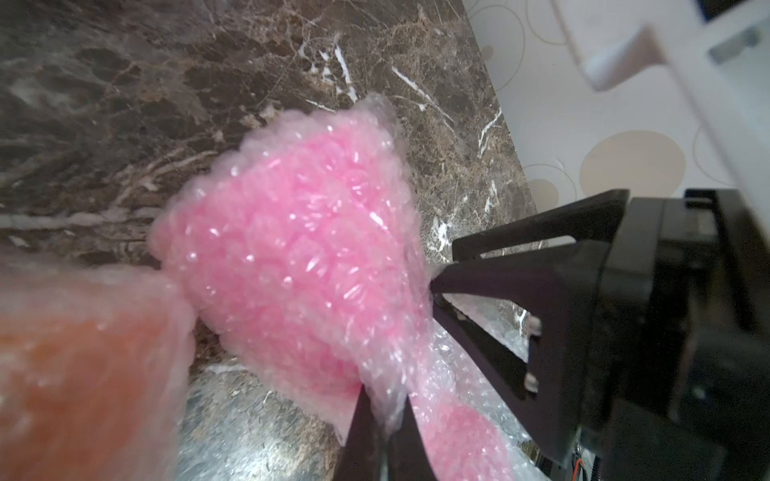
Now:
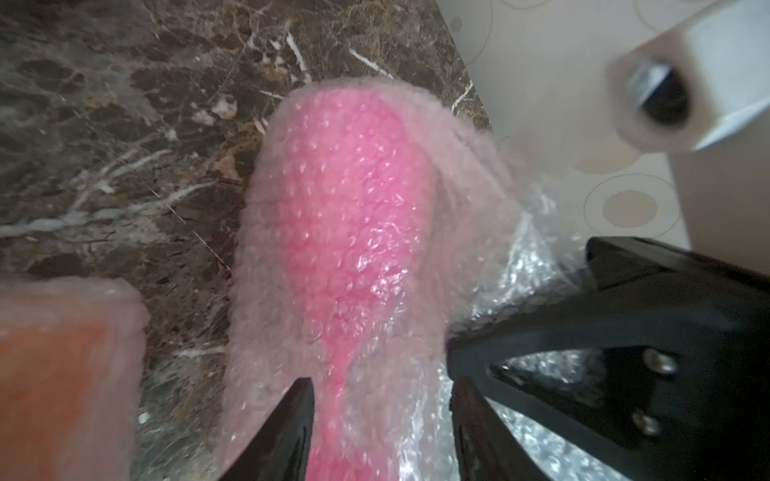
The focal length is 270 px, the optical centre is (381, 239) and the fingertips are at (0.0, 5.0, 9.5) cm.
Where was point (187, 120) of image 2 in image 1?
[235, 122]
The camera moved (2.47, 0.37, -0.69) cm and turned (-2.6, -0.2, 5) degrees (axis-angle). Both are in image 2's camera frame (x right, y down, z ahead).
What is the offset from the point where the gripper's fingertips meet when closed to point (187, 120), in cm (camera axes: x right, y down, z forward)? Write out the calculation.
Same point in image 1: (235, 122)
Lens distortion: small
With the camera's turn undone = (235, 122) rotated by (2.6, 0.2, -5) degrees = (223, 121)
Shift in x = 223 - 187 = 36 px
Pixels from centre = 223 - 381 = -158 px
Depth = (focal length * move right - pixels from centre * move ahead) / shift = (270 * 2.47 - (-158) * (-0.69)) / 36 = (666.9 - 109.02) / 36 = 557.88 / 36 = 15.5 cm
Right of the camera ~ -11.2 cm
Down from the camera ~ -6.4 cm
Offset = (right, down, depth) - fingertips = (-11.2, -6.4, 15.5) - (0.0, 5.0, 9.5) = (-11.2, -11.4, 6.0) cm
Would closing now pinch that exact spot? no
